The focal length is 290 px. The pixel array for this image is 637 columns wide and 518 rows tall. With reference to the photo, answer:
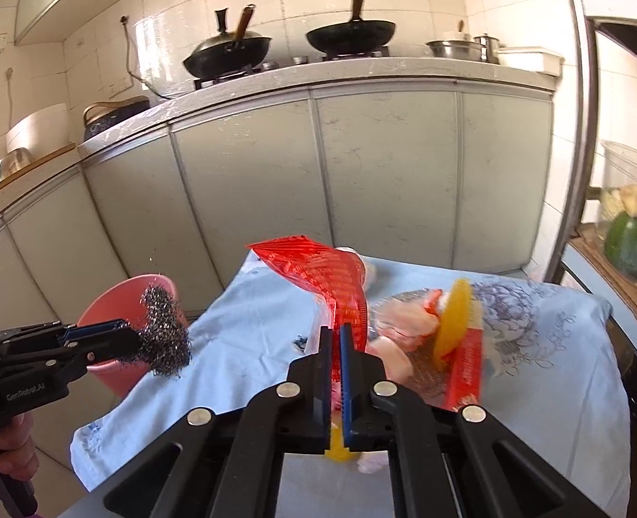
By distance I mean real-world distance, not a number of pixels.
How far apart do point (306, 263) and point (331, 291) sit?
0.025 metres

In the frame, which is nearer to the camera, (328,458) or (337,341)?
(337,341)

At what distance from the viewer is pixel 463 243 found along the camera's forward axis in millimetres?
880

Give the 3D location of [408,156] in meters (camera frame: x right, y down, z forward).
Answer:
(0.244, -0.280, 0.721)

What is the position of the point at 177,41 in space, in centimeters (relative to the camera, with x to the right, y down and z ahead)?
(-67.5, -100.4, 92.8)

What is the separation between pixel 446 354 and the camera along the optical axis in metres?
0.220

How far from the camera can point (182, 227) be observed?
0.820 m

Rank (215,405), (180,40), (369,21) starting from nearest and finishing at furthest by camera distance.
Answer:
(215,405) < (369,21) < (180,40)

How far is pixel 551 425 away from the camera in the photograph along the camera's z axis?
0.526 ft

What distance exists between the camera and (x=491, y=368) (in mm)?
233

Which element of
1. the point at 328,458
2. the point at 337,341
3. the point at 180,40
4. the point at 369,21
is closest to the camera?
the point at 337,341

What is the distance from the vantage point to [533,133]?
2.147ft

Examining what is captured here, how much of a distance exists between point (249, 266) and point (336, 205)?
0.414m

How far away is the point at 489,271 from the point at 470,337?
90.3 cm

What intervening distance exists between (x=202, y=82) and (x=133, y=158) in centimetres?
36.0

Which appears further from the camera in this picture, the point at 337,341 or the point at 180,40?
the point at 180,40

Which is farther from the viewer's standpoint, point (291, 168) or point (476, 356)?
point (291, 168)

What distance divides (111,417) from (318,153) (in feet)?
2.332

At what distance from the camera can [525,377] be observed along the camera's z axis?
0.212 meters

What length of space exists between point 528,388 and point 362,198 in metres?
0.665

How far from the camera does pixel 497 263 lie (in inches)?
36.78

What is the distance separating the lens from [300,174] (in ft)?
2.456

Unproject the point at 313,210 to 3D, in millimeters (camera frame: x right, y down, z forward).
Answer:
(-15, -139, 808)
